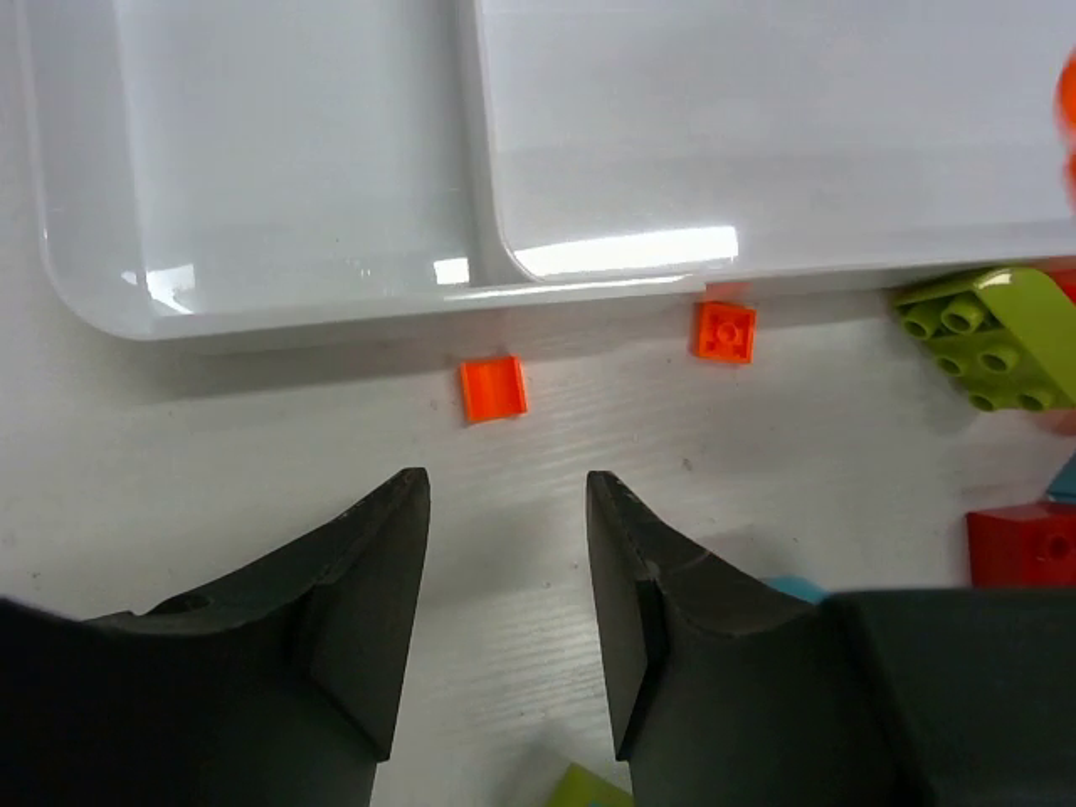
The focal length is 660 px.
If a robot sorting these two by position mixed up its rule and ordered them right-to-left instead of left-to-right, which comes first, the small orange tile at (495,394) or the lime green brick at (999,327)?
the lime green brick
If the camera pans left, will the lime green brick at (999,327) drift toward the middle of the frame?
no
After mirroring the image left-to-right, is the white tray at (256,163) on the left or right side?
right
